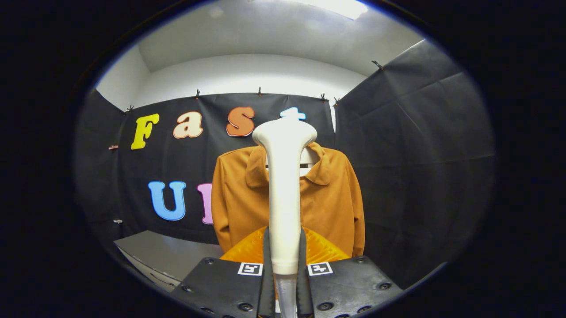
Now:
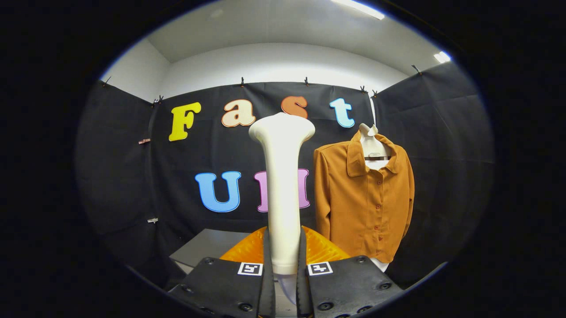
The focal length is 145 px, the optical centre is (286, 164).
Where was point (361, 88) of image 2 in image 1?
[322, 96]
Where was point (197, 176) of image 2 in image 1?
[150, 184]
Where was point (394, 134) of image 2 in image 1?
[353, 142]
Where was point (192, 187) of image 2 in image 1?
[146, 194]
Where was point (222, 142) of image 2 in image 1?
[171, 153]
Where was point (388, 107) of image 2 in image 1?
[349, 113]
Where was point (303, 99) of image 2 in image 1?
[250, 110]
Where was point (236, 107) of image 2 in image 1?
[187, 119]
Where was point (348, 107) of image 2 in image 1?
[302, 116]
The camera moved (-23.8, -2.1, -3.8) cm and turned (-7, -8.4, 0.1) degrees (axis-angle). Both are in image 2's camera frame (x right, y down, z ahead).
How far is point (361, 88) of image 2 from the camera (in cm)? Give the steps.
Match in image 1: (322, 96)
Lens distortion: too large to triangulate
Depth ≈ 109.5 cm
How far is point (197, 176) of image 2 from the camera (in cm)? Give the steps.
Match in image 1: (150, 184)
Lens distortion: too large to triangulate
Depth ≈ 83.5 cm
